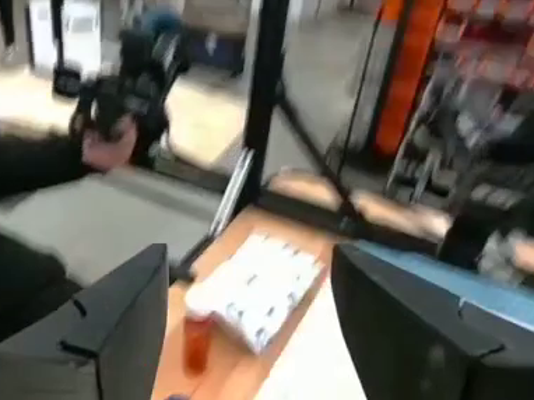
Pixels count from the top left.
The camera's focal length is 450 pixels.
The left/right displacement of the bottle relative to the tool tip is 2.0 cm to the left.
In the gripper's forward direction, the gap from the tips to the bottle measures 31.7 cm.
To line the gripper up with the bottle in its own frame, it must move 28.6 cm down.
